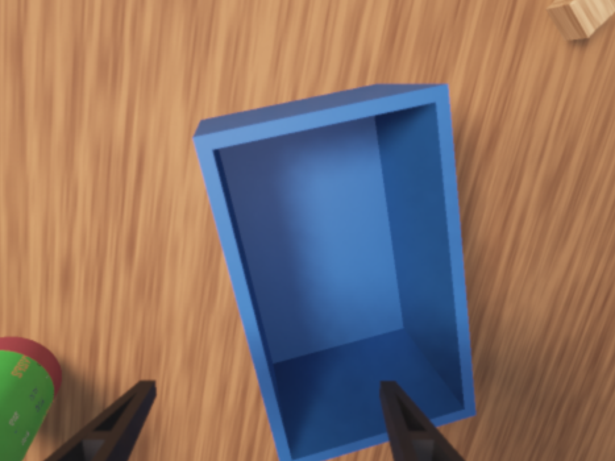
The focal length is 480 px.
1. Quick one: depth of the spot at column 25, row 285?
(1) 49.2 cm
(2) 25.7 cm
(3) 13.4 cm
2
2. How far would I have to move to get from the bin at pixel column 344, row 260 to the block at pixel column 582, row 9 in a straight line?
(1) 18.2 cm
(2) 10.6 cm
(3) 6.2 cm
1
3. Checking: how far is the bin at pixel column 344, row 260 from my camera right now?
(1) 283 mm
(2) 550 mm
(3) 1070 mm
1
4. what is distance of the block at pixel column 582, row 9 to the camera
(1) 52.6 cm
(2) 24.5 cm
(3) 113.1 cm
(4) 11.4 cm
2
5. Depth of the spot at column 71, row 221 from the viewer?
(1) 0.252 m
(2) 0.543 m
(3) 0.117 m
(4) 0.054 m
1
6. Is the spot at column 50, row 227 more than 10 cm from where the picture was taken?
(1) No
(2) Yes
2
